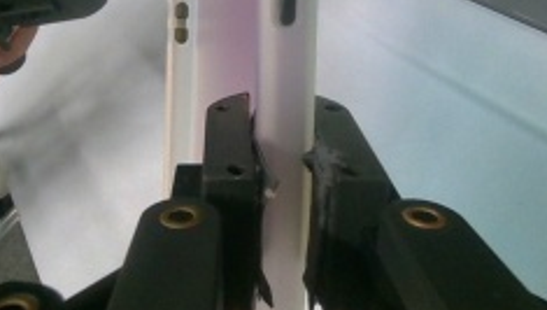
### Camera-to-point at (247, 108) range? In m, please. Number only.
0.107

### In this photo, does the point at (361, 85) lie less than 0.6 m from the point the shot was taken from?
Yes

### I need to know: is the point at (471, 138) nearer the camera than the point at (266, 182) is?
No

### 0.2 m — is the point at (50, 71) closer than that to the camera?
No

